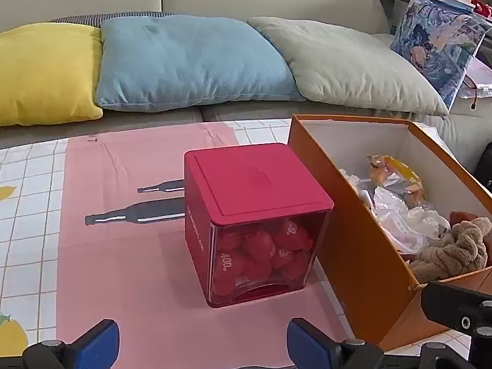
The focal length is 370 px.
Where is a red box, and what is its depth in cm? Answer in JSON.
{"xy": [257, 212], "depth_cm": 30.8}
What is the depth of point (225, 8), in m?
1.152
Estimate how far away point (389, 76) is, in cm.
71.8
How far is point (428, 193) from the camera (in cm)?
47.0
